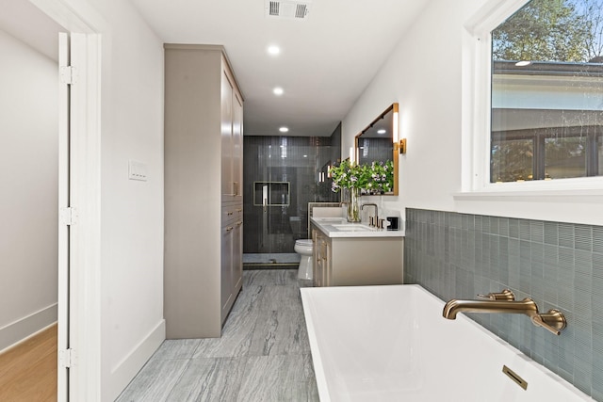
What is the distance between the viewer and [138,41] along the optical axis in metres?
2.12

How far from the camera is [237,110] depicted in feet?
11.5

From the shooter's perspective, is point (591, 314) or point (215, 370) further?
point (215, 370)

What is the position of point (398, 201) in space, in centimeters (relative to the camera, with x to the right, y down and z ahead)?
(81, 1, 259)

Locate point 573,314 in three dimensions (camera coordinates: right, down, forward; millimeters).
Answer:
(907, 380, 1036)

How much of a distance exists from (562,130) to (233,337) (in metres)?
2.53

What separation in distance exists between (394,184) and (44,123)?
3037 mm

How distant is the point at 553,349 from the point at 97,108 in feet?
7.61

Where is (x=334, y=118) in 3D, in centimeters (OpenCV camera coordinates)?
(51, -126, 473)

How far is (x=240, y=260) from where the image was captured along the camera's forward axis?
12.2ft

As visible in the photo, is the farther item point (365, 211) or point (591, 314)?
point (365, 211)

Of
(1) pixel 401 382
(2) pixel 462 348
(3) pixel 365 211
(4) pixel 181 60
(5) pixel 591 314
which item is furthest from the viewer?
(3) pixel 365 211

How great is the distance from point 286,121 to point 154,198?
9.69 ft

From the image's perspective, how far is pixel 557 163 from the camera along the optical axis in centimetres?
118

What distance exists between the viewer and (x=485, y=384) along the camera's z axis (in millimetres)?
1253

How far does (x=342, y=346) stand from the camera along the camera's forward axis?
1820 millimetres

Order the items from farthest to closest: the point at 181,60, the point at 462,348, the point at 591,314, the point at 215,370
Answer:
the point at 181,60
the point at 215,370
the point at 462,348
the point at 591,314

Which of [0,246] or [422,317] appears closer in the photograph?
[422,317]

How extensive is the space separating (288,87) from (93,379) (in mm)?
3023

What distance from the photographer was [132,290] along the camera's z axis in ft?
6.64

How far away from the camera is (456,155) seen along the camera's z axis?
170 centimetres

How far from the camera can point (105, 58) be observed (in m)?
1.73

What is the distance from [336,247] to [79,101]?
182 cm
